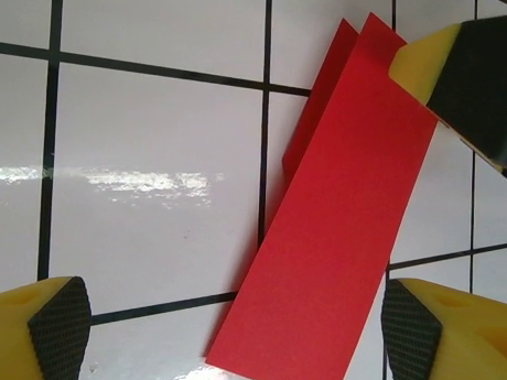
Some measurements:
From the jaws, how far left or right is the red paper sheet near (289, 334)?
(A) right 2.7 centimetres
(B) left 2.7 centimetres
A
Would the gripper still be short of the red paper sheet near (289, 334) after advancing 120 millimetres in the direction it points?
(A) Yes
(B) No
B
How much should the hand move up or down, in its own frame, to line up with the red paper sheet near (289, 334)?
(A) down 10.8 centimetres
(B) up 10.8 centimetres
A
